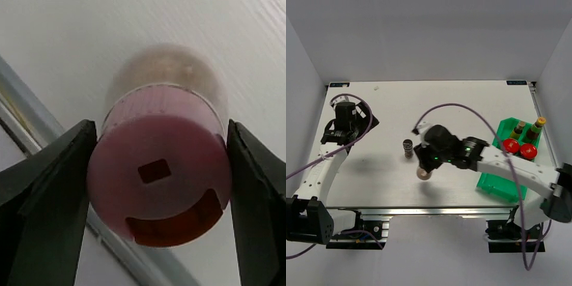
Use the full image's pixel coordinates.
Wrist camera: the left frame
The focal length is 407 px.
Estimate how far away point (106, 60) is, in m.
0.320
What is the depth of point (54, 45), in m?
0.323
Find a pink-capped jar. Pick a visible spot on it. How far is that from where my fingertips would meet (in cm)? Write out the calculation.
Where the fingertips would meet: pixel (162, 131), depth ≈ 14.9 cm
Pink-capped jar: pixel (160, 184), depth ≈ 12.9 cm
Ahead = object depth - fingertip depth = 12.9 - 14.9 = -2.0 cm
Right of the fingertips ≈ 0.0 cm
Down from the fingertips ≈ 1.5 cm
Distance = sqrt(ahead^2 + right^2 + down^2) = sqrt((-2.0)^2 + 0.0^2 + 1.5^2) = 2.5 cm
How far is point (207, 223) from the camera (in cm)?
13.4
